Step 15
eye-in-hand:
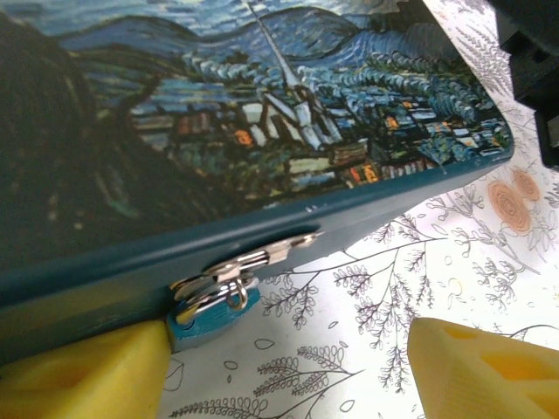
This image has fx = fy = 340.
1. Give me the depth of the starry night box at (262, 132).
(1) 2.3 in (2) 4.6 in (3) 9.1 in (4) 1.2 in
(1) 2.3 in
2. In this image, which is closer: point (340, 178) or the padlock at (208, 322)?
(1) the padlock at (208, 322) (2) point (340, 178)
(2) point (340, 178)
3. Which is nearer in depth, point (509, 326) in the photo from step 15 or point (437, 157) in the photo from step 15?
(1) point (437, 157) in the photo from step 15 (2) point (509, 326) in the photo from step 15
(1) point (437, 157) in the photo from step 15
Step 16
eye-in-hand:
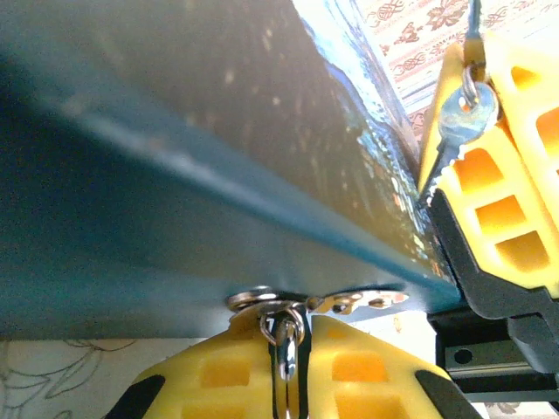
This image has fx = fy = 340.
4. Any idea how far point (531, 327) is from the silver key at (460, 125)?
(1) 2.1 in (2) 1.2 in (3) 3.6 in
(1) 2.1 in
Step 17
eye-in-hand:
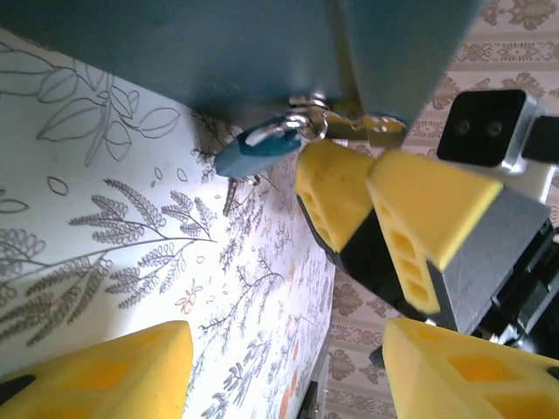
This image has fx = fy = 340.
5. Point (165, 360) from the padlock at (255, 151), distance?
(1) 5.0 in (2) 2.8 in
(2) 2.8 in
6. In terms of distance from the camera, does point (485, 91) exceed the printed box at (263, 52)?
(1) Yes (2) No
(1) Yes
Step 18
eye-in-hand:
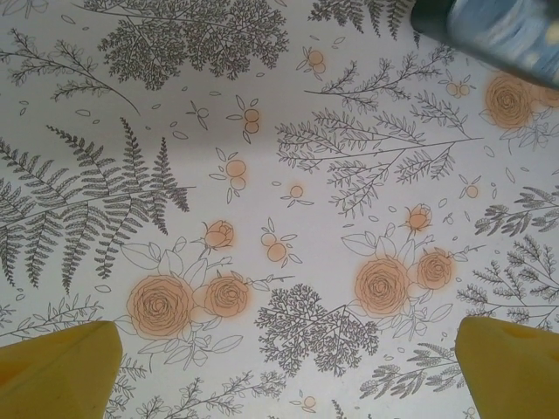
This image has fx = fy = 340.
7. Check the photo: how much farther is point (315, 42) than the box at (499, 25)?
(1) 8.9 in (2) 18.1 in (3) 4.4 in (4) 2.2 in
(4) 2.2 in
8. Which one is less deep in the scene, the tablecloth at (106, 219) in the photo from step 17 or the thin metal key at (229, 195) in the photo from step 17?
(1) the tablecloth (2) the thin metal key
(1) the tablecloth
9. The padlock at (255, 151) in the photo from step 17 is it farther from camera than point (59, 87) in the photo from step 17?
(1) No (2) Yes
(2) Yes
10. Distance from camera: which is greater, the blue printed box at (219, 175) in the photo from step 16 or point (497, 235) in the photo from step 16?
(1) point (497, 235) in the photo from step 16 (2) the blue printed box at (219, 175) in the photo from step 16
(1) point (497, 235) in the photo from step 16
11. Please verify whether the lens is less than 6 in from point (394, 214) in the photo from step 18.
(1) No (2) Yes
(1) No
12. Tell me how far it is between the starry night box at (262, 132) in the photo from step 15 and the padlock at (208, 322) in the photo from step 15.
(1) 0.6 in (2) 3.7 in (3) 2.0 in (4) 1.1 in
(3) 2.0 in
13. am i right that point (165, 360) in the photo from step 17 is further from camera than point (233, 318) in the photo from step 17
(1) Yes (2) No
(2) No
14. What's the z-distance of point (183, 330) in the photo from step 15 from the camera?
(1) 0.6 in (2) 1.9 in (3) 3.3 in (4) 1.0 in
(3) 3.3 in
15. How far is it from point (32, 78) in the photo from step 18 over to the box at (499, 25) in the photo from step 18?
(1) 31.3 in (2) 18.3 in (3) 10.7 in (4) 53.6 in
(3) 10.7 in
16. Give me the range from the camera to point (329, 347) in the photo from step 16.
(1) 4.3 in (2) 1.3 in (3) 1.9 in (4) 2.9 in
(4) 2.9 in
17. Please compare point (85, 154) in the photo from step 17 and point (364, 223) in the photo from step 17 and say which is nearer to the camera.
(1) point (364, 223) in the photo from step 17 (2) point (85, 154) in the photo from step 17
(2) point (85, 154) in the photo from step 17
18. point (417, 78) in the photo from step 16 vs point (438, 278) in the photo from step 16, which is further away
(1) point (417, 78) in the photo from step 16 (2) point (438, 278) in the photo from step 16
(1) point (417, 78) in the photo from step 16
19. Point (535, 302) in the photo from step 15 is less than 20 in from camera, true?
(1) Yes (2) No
(1) Yes
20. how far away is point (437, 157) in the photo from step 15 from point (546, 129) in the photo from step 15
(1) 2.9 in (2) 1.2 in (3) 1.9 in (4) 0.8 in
(3) 1.9 in
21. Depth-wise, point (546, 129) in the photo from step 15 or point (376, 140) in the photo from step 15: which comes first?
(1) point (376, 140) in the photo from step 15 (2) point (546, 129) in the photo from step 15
(1) point (376, 140) in the photo from step 15
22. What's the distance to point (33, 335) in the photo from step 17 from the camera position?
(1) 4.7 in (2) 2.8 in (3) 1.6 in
(2) 2.8 in
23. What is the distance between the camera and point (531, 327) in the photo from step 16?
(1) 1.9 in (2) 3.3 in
(2) 3.3 in
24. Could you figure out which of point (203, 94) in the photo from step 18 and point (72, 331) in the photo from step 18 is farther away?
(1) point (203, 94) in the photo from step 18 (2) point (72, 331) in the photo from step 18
(1) point (203, 94) in the photo from step 18
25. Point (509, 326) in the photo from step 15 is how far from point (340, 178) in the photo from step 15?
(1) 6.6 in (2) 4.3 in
(1) 6.6 in
